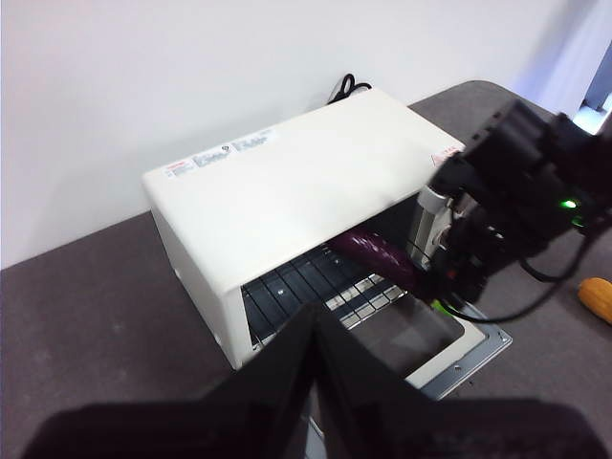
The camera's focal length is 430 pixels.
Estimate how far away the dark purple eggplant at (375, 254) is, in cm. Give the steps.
True size ≈ 3.8 cm
Edge pixels: (369, 268), (384, 239)
Size in pixels = √((384 − 369)² + (268 − 239)²) = 33 px
Distance from the camera = focal length × true size ÷ size in pixels = 430 × 3.8 ÷ 33 = 49.5 cm
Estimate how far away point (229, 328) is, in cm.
45.2
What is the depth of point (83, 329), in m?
0.60
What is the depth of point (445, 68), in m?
0.99
